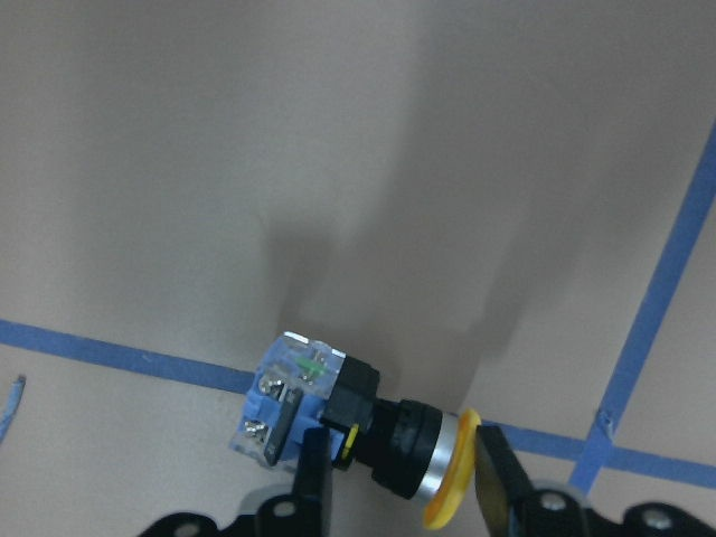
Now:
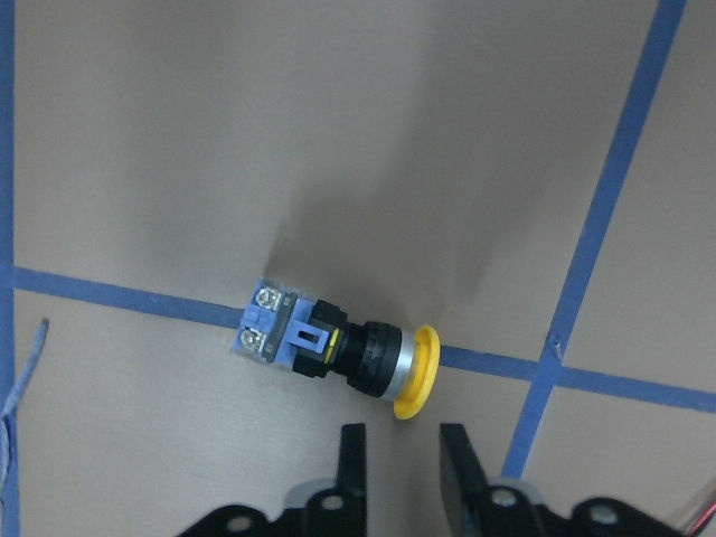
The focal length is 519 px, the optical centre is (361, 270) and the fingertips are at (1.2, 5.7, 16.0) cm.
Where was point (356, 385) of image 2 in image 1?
[382, 480]
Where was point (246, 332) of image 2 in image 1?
[248, 422]
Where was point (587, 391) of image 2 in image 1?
[639, 473]
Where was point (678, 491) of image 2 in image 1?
out of view
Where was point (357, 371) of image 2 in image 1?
[382, 460]
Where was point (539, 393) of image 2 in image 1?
[584, 474]
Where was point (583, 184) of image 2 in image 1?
[649, 239]
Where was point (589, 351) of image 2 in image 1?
[643, 431]
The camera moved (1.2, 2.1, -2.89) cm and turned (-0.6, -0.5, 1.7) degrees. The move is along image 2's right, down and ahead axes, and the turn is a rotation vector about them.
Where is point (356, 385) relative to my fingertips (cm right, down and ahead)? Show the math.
Same point in image 1: (382, 480)
Lens distortion: small
Corrected for the turn = (382, 480) rotated by (0.6, 0.5, -1.7) degrees = (393, 473)
Parallax in y = 473 − 385 = 88 px
Pixels from centre = 473 − 270 = 203 px
Depth = (focal length × move down − pixels from centre × move ahead) ÷ parallax = (519 × 2.1 − 203 × (-2.89)) ÷ 88 = (1089.9 − (-586.67)) ÷ 88 = 1676.57 ÷ 88 = 19.1 cm
Right of the camera = (x − centre x) × depth ÷ focal length = (356 − 361) × 19.1 ÷ 519 = -0.2 cm
Down from the camera = (y − centre y) × depth ÷ focal length = (385 − 270) × 19.1 ÷ 519 = 4.2 cm
Offset = (right, down, depth) − fingertips = (-0.2, 4.2, 19.1) − (1.2, 5.7, 16.0) = (-1.4, -1.5, 3.1) cm
Would the fingertips close on that exact spot? no
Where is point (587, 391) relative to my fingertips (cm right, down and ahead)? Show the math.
Same point in image 1: (639, 473)
Lens distortion: small
Corrected for the turn = (639, 473) rotated by (0.6, 0.5, -1.7) degrees = (650, 459)
Parallax in y = 459 − 391 = 68 px
Pixels from centre = 459 − 270 = 189 px
Depth = (focal length × move down − pixels from centre × move ahead) ÷ parallax = (519 × 2.1 − 189 × (-2.89)) ÷ 68 = (1089.9 − (-546.21)) ÷ 68 = 1636.11 ÷ 68 = 24.1 cm
Right of the camera = (x − centre x) × depth ÷ focal length = (587 − 361) × 24.1 ÷ 519 = 10.5 cm
Down from the camera = (y − centre y) × depth ÷ focal length = (391 − 270) × 24.1 ÷ 519 = 5.6 cm
Offset = (right, down, depth) − fingertips = (10.5, 5.6, 24.1) − (1.2, 5.7, 16.0) = (9.3, -0.1, 8.1) cm
Would the fingertips close on that exact spot? no
